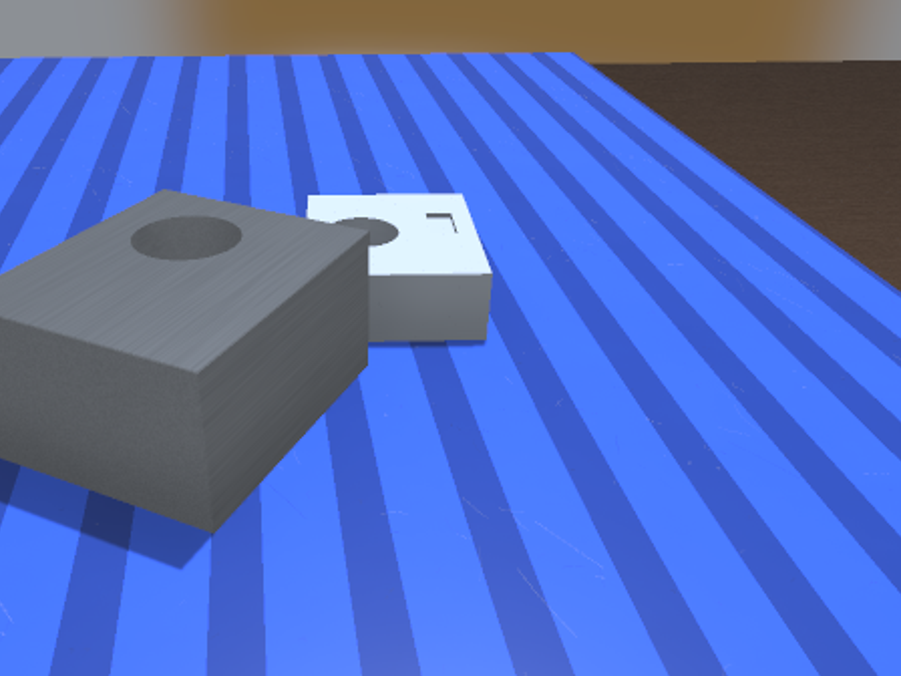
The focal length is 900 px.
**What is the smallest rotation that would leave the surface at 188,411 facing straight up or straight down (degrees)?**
Roughly 90 degrees

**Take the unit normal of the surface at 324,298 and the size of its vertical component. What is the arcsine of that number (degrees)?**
Roughly 0 degrees

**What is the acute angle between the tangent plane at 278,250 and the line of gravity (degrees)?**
Roughly 90 degrees

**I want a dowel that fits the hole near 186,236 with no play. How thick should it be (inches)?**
Roughly 2 inches

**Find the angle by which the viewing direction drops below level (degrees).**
Roughly 30 degrees

